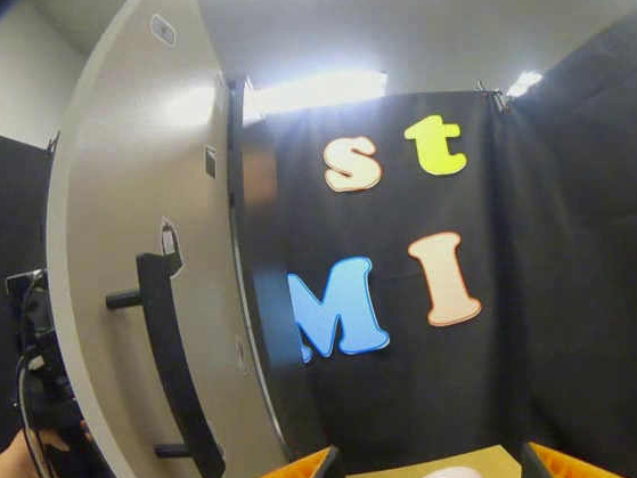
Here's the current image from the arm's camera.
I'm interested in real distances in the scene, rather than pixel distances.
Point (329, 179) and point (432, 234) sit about 15.5 inches from each other.
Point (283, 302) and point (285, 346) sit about 3.8 inches from each other.
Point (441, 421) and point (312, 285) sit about 22.7 inches from each other.
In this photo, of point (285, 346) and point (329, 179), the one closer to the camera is point (285, 346).
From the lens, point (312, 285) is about 41.3 inches away.
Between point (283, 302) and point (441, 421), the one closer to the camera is point (283, 302).
